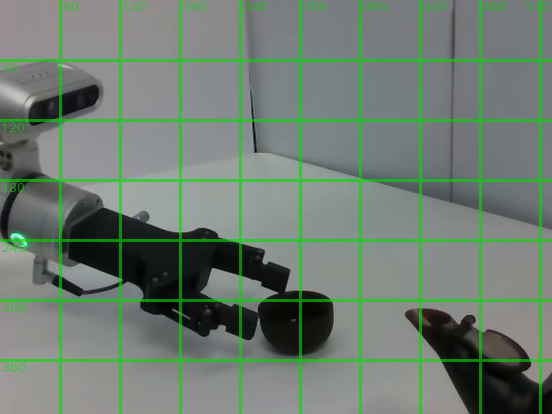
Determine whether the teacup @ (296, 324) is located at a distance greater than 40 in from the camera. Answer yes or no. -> no
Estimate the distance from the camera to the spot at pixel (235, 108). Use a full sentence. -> The distance from the camera to the spot at pixel (235, 108) is 40.4 in.
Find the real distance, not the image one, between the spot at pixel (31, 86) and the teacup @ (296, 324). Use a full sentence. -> Between the spot at pixel (31, 86) and the teacup @ (296, 324), the distance is 9.2 in.
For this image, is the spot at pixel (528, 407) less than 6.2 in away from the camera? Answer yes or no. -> no
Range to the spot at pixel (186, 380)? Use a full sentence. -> The range from the camera to the spot at pixel (186, 380) is 16.7 in.
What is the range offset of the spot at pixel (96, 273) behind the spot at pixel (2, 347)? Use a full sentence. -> Seen from the camera, the spot at pixel (96, 273) lies further off than the spot at pixel (2, 347) by about 5.1 in.
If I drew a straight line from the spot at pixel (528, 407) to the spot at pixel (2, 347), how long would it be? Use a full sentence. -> The straight-line distance between the spot at pixel (528, 407) and the spot at pixel (2, 347) is 14.7 in.
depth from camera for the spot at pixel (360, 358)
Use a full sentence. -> Relative to the camera, the spot at pixel (360, 358) sits at a depth of 17.3 in.
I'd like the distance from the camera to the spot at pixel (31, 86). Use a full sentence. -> The spot at pixel (31, 86) is at a depth of 17.1 in.
